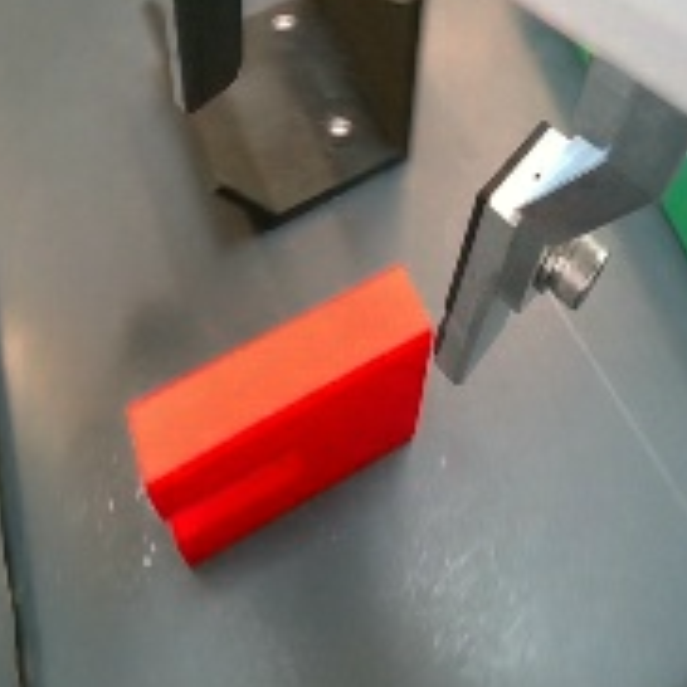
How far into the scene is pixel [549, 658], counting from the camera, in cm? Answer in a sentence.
It's roughly 22 centimetres from the lens.
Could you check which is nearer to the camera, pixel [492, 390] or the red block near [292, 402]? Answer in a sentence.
Pretty sure it's the red block near [292, 402].
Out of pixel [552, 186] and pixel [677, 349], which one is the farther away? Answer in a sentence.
Pixel [677, 349] lies farther out.
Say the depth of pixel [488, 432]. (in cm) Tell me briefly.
25 centimetres from the camera.
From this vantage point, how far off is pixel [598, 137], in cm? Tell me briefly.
About 10 centimetres.
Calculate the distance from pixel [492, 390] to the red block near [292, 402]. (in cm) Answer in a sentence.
It comes to 11 centimetres.
